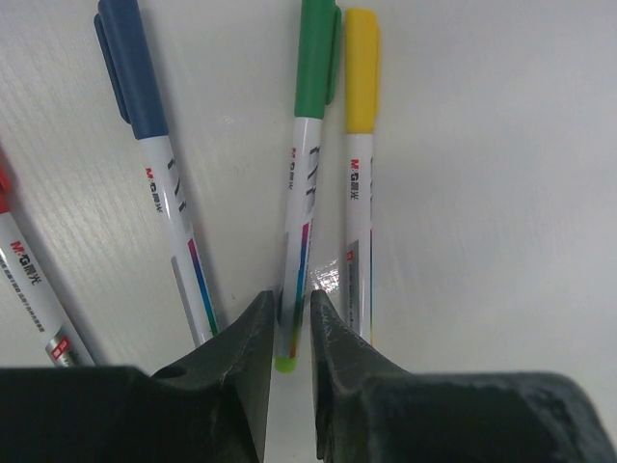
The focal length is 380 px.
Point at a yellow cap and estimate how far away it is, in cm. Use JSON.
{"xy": [362, 60], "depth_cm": 13.1}
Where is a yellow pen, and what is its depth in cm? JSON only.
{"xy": [361, 21], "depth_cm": 12.7}
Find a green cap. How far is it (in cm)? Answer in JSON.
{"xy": [320, 23], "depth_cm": 12.4}
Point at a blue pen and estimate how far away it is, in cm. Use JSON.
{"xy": [119, 24], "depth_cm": 11.0}
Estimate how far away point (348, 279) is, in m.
0.155
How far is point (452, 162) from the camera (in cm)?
15.8
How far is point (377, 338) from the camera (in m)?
0.168
